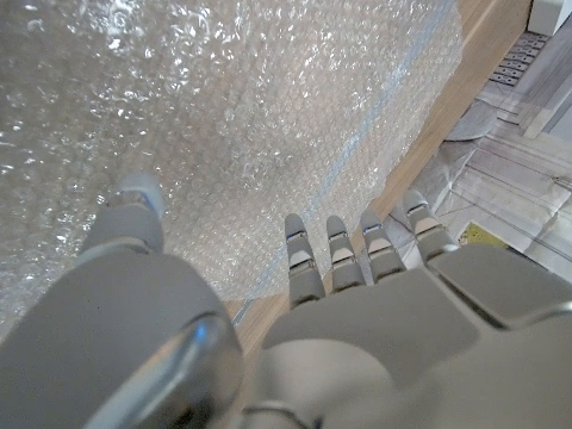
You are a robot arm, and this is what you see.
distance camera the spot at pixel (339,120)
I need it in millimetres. 284 mm
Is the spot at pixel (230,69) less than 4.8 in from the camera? no
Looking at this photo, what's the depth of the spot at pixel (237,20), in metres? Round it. 0.18 m
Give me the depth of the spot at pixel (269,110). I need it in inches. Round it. 9 in
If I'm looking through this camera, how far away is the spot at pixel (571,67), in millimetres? 382 mm
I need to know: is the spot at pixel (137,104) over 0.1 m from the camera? yes
